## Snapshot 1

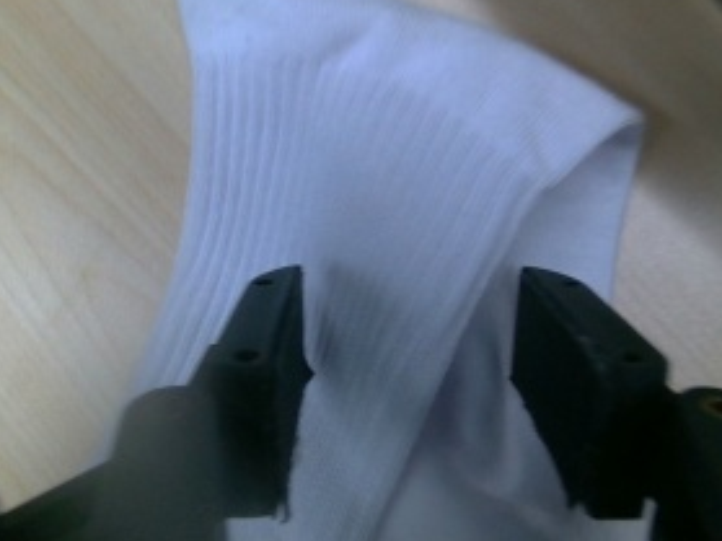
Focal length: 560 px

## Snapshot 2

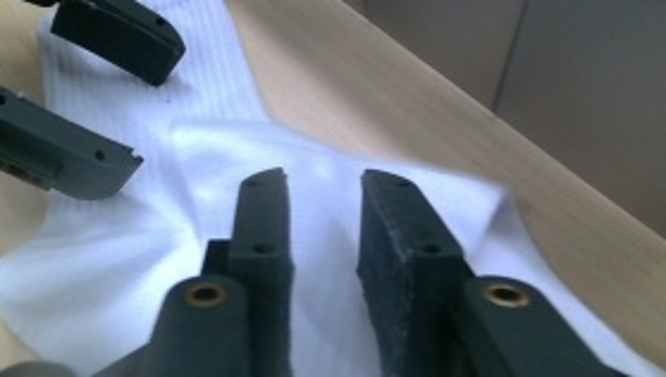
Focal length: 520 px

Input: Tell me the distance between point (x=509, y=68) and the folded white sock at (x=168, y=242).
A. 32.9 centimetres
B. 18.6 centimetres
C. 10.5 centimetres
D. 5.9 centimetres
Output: C
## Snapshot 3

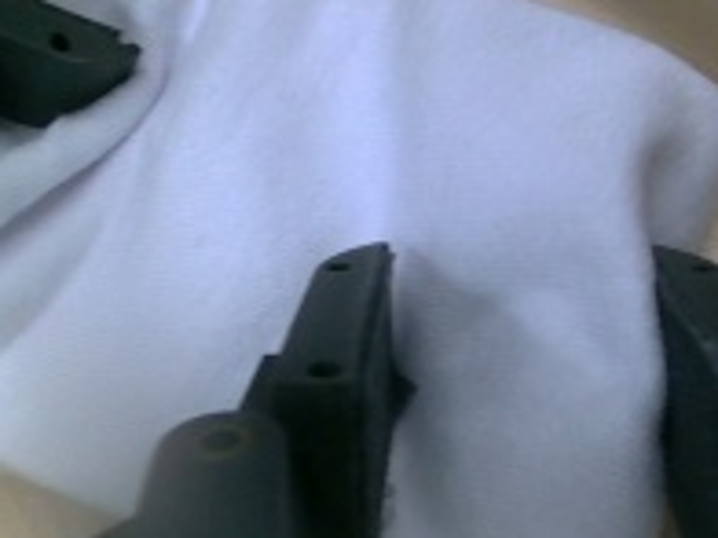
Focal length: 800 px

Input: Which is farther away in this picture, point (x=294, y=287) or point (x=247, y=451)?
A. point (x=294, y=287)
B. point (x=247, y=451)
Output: A
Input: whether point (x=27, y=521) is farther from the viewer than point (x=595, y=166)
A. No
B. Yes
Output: B
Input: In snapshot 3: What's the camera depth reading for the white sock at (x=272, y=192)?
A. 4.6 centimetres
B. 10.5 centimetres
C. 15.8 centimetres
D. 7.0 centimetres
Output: B
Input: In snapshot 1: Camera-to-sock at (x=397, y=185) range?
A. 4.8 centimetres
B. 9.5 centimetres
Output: B
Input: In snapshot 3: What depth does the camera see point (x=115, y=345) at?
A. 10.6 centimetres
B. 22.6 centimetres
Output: A
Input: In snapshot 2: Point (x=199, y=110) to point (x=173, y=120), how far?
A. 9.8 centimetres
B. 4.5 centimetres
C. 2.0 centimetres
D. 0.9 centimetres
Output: D
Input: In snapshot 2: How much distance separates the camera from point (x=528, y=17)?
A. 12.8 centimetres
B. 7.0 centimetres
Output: A
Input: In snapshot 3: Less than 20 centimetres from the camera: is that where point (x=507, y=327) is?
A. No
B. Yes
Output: B
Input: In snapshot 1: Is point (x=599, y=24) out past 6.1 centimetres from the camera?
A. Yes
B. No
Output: A
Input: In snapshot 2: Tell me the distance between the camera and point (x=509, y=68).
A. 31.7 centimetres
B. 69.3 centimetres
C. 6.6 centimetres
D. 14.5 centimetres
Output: D
